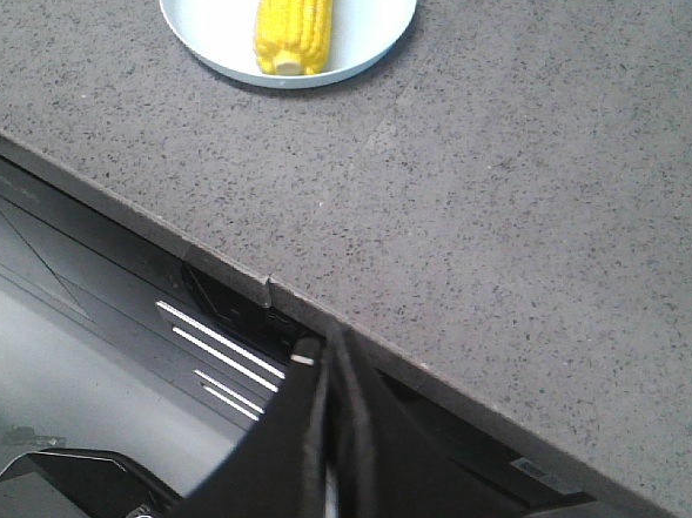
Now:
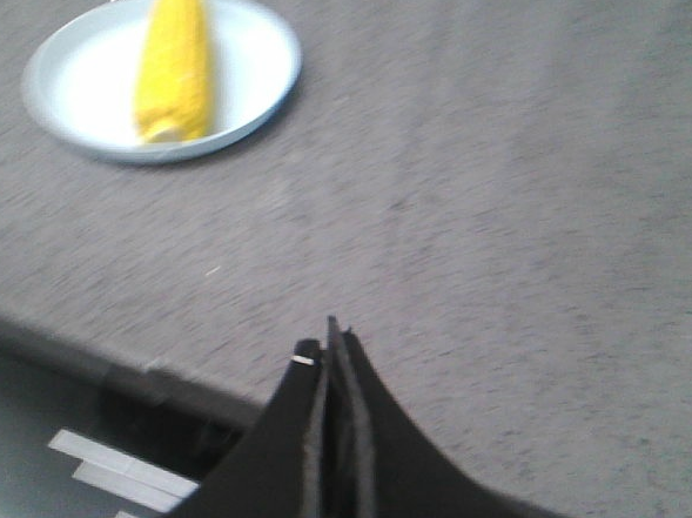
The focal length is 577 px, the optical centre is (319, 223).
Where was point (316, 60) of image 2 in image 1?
out of view
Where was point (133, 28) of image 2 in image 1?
out of view
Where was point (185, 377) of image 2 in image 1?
[291, 295]
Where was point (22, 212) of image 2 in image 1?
[154, 119]
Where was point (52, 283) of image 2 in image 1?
[180, 192]
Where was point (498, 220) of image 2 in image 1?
[603, 193]
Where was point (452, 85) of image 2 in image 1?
[577, 42]
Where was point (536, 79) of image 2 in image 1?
[666, 47]
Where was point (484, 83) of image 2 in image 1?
[611, 45]
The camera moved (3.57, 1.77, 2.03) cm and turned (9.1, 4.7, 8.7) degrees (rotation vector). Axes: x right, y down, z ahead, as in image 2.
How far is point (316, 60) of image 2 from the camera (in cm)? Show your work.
Match in image 1: out of view, so can't triangulate
Depth ≈ 45.9 cm
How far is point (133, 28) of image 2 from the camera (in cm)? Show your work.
Match in image 1: out of view, so can't triangulate
Depth ≈ 46.7 cm
